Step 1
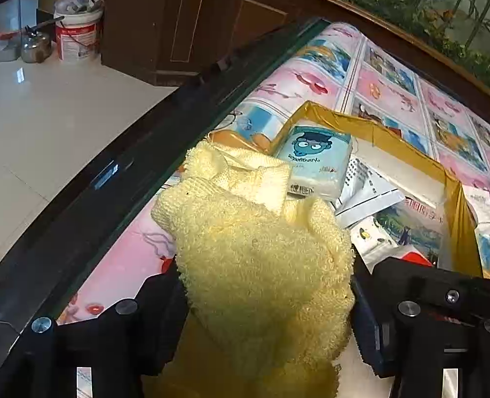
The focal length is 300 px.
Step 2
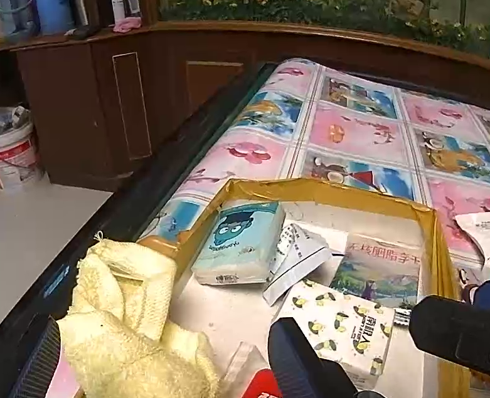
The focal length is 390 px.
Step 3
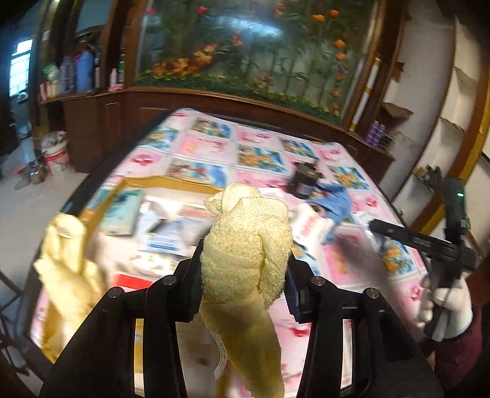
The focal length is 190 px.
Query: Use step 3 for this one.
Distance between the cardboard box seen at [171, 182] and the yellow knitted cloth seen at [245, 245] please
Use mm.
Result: approx. 224 mm
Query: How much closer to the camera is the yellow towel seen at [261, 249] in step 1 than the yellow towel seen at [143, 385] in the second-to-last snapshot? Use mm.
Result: 49 mm
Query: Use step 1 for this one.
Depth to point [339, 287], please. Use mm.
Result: approx. 93 mm
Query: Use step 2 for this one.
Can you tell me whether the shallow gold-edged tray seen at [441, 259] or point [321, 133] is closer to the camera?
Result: the shallow gold-edged tray seen at [441, 259]
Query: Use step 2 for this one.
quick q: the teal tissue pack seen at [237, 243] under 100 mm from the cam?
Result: no
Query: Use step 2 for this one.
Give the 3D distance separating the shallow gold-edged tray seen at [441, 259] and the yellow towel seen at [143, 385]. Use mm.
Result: approx. 218 mm
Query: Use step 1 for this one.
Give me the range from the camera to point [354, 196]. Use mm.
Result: approx. 219 mm
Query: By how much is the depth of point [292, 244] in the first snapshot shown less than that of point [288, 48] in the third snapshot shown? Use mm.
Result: 926 mm
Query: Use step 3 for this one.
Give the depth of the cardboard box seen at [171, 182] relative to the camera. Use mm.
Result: approx. 278 mm
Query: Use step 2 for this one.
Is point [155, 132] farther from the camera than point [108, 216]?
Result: yes
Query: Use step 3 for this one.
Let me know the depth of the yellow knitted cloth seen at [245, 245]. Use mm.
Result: approx. 91 mm
